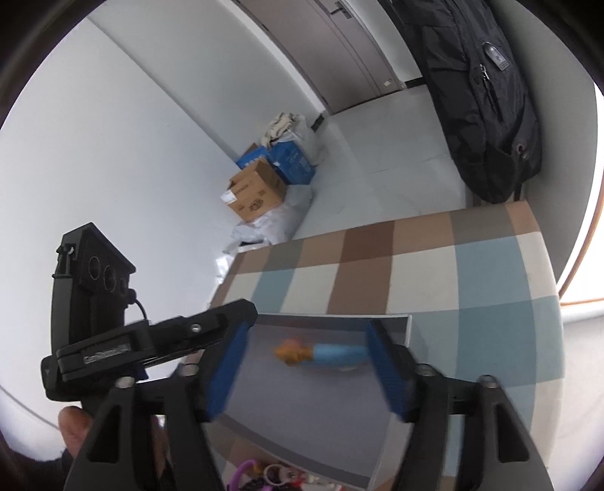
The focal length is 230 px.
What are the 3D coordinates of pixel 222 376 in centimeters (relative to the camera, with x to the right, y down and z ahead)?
(-3.2, 4.2, 7.5)

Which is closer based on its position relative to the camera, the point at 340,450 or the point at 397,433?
the point at 397,433

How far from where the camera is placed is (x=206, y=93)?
42.89 inches

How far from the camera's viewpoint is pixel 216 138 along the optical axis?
1177 millimetres

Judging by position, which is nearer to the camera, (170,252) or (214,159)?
(170,252)

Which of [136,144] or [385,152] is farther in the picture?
[385,152]

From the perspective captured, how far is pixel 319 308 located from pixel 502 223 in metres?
0.204

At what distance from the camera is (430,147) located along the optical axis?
3.107ft

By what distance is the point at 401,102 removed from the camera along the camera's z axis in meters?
1.460

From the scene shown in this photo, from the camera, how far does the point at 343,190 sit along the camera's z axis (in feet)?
3.745

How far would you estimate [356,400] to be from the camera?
0.151m

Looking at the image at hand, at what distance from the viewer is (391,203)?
893 mm

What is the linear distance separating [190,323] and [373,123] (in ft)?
5.904

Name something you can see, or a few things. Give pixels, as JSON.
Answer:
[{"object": "purple ring", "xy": [242, 469]}]

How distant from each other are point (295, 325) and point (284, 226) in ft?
3.075

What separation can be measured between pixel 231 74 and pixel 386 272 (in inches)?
72.78

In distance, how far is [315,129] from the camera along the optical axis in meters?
2.020

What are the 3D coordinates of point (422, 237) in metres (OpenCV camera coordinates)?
(0.113, -0.025, 0.210)
